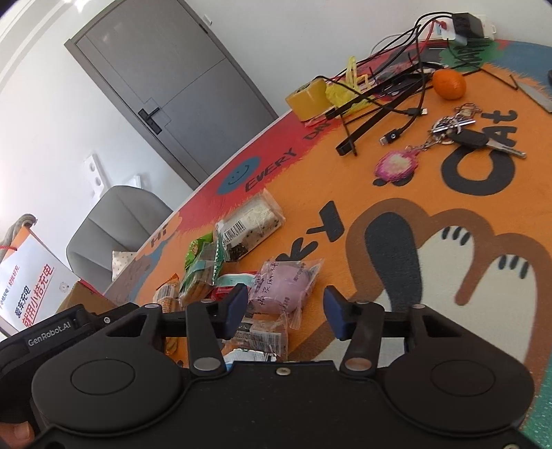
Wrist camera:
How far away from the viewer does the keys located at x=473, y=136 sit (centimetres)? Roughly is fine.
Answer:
Approximately 17 centimetres.
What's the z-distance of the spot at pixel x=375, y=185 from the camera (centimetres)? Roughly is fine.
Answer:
22 centimetres or so.
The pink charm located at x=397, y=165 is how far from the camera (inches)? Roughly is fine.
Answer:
Somewhere near 8 inches.
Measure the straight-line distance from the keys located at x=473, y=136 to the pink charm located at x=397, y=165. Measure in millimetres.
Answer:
That's roughly 78 millimetres.
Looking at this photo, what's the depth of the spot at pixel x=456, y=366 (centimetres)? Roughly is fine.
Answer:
It's about 5 centimetres away.
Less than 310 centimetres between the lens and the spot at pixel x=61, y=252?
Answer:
Yep.
